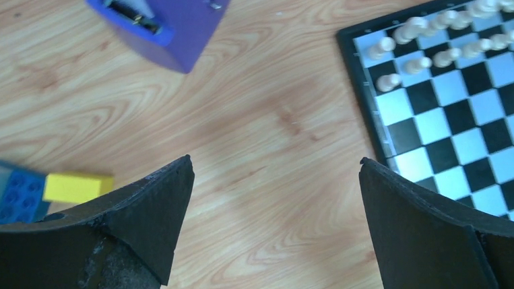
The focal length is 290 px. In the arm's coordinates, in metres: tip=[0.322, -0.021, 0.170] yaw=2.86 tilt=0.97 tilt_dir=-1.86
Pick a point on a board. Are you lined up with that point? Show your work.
Board: pixel (473, 120)
Spot straight below the gripper: (274, 157)
Gap right in the image ≈ 0.209 m
Gap up in the image ≈ 0.041 m
Image right, in the arm's axes = (cos(yaw), sin(yaw)) = (cos(2.86), sin(2.86)) = (-0.961, 0.278)
Image up, in the arm's axes = (-sin(yaw), cos(yaw)) = (-0.278, -0.961)
Move = gap right · image right + gap up · image up = 0.209 · (-0.961, 0.278) + 0.041 · (-0.278, -0.961) = (-0.212, 0.019) m
Target = tip + move = (0.322, -0.021) + (-0.212, 0.019) = (0.110, -0.002) m
Distance to move = √((-0.212)² + 0.019²) = 0.213 m
Lined up (within 0.02 m)? 0.213 ≥ 0.02, so no
